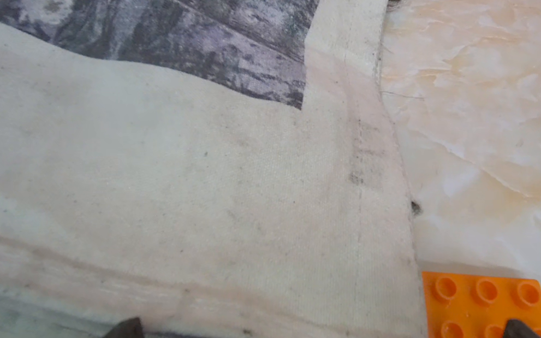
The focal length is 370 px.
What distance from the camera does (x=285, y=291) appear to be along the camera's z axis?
12.7 centimetres

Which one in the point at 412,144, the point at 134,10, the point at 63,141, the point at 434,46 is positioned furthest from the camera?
the point at 434,46

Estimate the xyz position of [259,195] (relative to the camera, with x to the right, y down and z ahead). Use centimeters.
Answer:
(-0.3, 0.9, 14.7)

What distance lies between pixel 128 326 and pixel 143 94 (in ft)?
0.311

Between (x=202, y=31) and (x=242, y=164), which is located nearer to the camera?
(x=242, y=164)

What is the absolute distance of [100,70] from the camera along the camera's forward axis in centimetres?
17.1

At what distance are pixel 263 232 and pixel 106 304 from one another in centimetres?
5.1

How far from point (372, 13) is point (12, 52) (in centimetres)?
20.6

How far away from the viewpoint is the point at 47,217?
0.433ft

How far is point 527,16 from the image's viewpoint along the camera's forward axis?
25.5cm

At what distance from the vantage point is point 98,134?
0.514 feet

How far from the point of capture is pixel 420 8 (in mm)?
277

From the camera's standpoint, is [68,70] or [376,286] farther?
[68,70]

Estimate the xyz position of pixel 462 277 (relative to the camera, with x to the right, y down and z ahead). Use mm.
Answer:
(81, 42, 149)

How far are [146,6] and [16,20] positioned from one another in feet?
0.179

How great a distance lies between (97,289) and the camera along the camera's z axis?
0.398ft

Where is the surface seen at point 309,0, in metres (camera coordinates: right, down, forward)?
(0.026, -0.106, 0.234)

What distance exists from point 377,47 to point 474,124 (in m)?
0.081

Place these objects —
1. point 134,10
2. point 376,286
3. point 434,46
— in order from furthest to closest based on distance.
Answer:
1. point 434,46
2. point 134,10
3. point 376,286

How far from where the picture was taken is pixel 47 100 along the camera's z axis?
6.31 inches

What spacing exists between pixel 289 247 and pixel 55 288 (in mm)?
70

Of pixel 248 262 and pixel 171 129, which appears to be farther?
pixel 171 129

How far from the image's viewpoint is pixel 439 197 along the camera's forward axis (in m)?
0.183
